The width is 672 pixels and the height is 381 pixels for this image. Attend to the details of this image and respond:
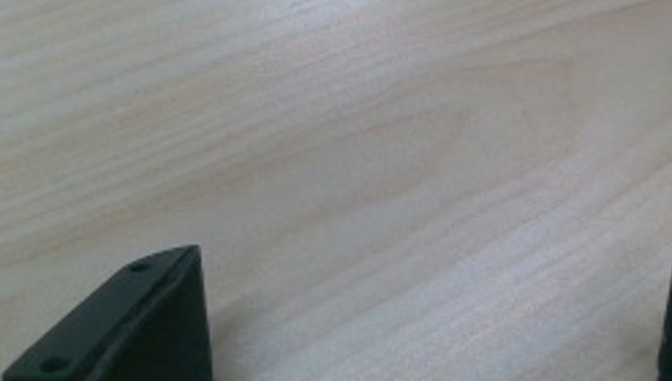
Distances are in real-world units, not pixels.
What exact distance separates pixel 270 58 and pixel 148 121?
1.58 inches

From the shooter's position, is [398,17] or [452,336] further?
[398,17]

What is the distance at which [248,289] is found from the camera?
0.467 ft

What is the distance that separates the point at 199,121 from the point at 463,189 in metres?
0.076

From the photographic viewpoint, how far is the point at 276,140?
0.544ft

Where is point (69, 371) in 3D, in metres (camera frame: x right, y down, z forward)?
(-0.029, 0.020, 0.065)

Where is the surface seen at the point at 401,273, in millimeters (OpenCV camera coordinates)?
(16, 20, 143)

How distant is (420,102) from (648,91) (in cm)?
6.8

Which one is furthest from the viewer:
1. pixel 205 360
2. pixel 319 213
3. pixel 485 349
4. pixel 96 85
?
pixel 96 85

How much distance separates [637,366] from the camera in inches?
5.04

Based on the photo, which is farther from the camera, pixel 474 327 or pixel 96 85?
pixel 96 85

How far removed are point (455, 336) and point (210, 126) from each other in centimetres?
8.8

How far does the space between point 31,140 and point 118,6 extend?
2.13 inches

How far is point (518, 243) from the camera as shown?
14.6cm

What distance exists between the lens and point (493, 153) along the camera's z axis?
0.161 meters

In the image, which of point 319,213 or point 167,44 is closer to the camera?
point 319,213

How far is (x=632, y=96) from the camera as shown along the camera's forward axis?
170mm

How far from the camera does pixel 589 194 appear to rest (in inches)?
6.02

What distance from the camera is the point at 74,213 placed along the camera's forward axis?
15.5 cm

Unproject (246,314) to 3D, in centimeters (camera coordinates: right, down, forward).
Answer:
(-2.1, 2.9, 13.9)

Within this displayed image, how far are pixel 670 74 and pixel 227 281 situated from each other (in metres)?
0.143

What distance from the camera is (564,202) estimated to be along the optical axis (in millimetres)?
152

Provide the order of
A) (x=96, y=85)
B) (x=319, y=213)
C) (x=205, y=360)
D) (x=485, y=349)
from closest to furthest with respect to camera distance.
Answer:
(x=205, y=360), (x=485, y=349), (x=319, y=213), (x=96, y=85)
